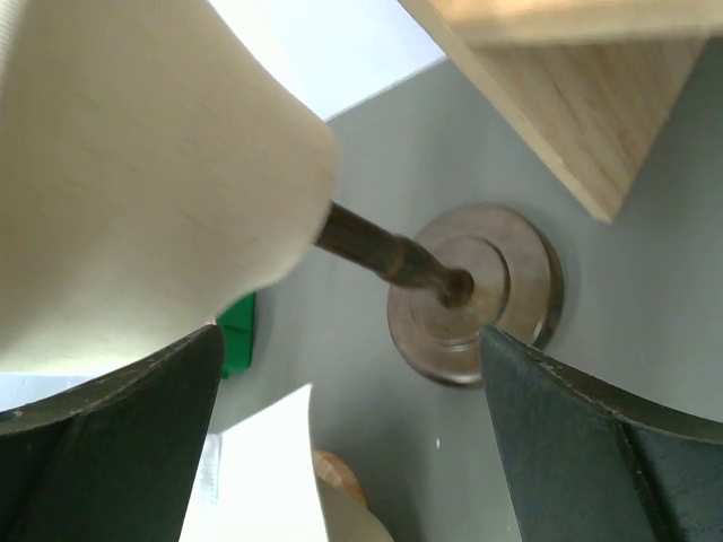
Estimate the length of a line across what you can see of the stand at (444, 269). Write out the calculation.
Real size ≈ 14.3 cm
Edges: (387, 314), (517, 214)
Apparent size = sqrt((517 - 387)^2 + (314 - 214)^2) = 164 px
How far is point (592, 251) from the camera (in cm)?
31.7
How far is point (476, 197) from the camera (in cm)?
40.3
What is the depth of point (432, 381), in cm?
36.6
